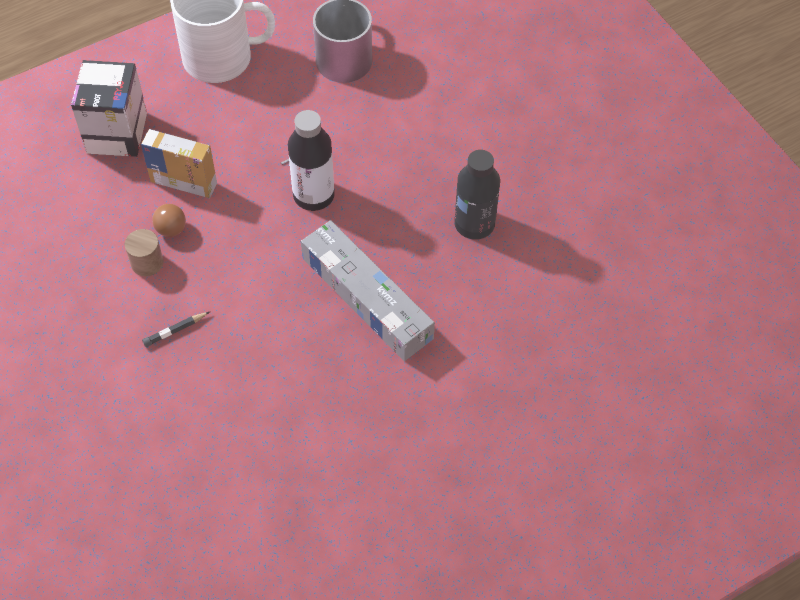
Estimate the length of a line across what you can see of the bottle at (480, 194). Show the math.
Physical span ~ 4.9 cm
Opposite edges: (456, 192), (498, 196)
Span in pixels = sqrt((498 - 456)**2 + (196 - 192)**2) = 42 px
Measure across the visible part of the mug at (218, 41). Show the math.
Physical span ~ 11.6 cm
Opposite edges: (178, 41), (264, 41)
Span in pixels = 264 - 178 = 86 px
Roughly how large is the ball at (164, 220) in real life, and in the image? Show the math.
Physical span ~ 3.9 cm
Opposite edges: (152, 220), (185, 220)
Span in pixels = 185 - 152 = 33 px
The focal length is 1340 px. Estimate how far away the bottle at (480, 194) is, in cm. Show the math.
Distance from the camera = focal length * physical span / span in pixels = 1340 * 4.9 / 42 = 156.3 cm
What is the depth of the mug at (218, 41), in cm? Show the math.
Distance from the camera = focal length * physical span / span in pixels = 1340 * 11.6 / 86 = 180.7 cm
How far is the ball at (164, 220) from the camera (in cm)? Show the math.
Distance from the camera = focal length * physical span / span in pixels = 1340 * 3.9 / 33 = 158.4 cm
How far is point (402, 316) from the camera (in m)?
1.519
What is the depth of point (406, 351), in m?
1.517
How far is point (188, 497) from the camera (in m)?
1.446
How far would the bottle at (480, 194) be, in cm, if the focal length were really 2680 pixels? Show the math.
Distance from the camera = focal length * physical span / span in pixels = 2680 * 4.9 / 42 = 312.7 cm
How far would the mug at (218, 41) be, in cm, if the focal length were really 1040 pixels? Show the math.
Distance from the camera = focal length * physical span / span in pixels = 1040 * 11.6 / 86 = 140.3 cm
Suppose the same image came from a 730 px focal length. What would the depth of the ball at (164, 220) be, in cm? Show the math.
Distance from the camera = focal length * physical span / span in pixels = 730 * 3.9 / 33 = 86.3 cm
